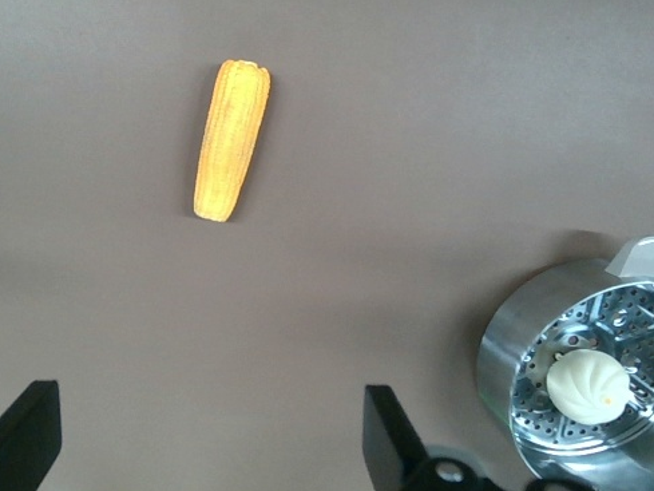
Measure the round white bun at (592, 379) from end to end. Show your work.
Physical size ≈ 7.9 cm
Edges: (569, 418), (607, 355)
Apparent size = √((607 − 569)² + (418 − 355)²) = 74 px
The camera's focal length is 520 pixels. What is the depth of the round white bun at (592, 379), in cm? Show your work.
Distance from the camera = focal length × physical size ÷ apparent size = 520 × 7.9 ÷ 74 = 55.5 cm
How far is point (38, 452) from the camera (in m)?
0.134
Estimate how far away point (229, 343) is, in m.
0.570
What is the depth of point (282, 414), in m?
0.589
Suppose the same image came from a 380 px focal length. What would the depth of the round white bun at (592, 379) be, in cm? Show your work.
Distance from the camera = focal length × physical size ÷ apparent size = 380 × 7.9 ÷ 74 = 40.6 cm
